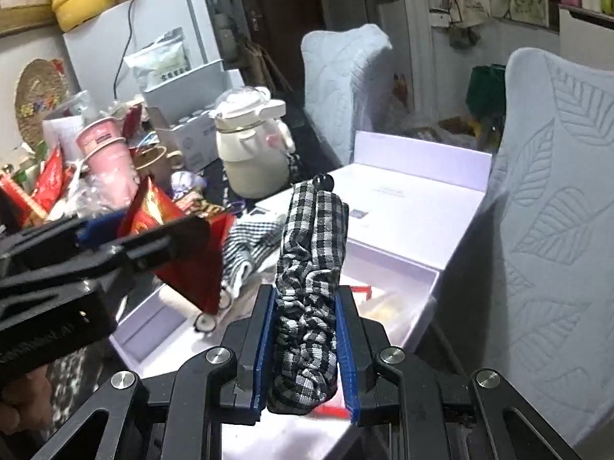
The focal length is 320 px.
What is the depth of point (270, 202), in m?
0.372
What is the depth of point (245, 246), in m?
0.302
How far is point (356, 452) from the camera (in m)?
0.186
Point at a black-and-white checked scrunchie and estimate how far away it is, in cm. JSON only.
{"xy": [312, 252], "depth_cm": 11.9}
